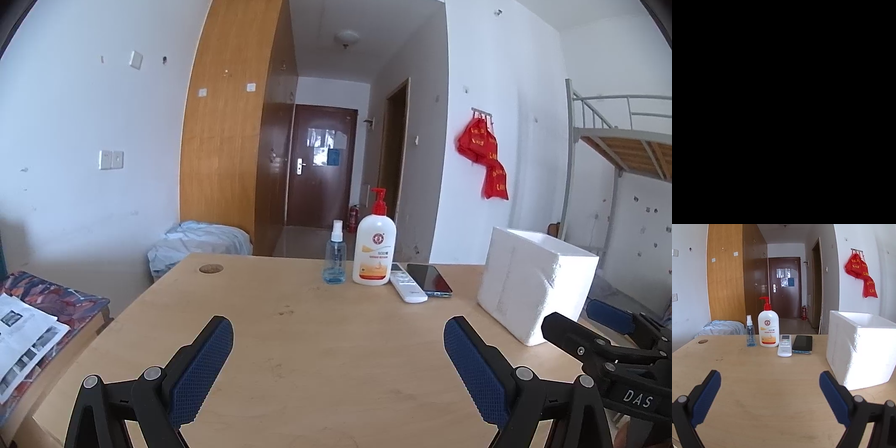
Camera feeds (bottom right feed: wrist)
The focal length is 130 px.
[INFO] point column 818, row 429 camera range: 18.8cm
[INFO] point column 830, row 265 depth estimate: 170.5cm
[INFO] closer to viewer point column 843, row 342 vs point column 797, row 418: point column 797, row 418
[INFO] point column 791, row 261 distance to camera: 368.4cm
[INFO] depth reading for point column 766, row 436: 17.7cm
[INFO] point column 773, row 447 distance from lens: 15.5cm
